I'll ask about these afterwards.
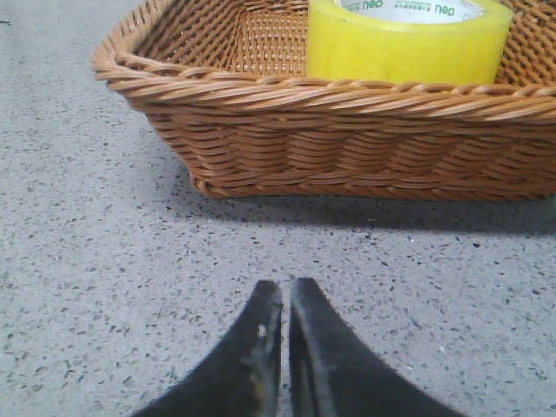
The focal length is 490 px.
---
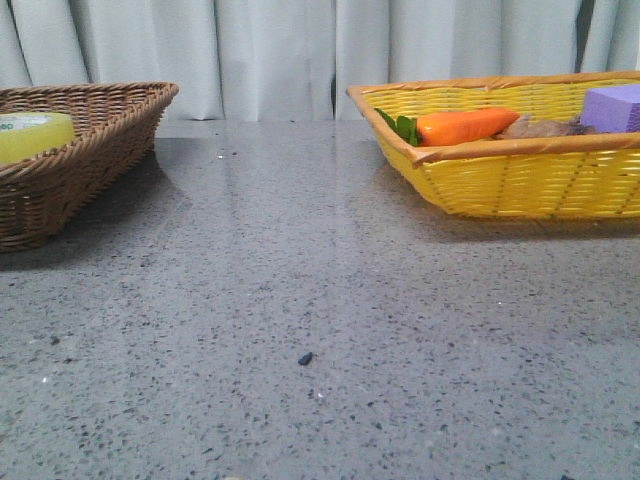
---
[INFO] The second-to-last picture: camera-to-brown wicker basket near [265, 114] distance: 17.7 cm
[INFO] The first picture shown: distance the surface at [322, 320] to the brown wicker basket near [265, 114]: 10.3 cm
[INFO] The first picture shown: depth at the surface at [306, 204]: 23.2 cm
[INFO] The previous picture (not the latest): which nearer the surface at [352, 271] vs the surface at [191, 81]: the surface at [191, 81]
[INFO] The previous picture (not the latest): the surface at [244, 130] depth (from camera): 18.8 cm
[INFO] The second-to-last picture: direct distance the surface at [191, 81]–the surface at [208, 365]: 11.7 cm
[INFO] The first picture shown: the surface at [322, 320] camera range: 9.0 cm
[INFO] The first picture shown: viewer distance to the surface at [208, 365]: 7.5 cm
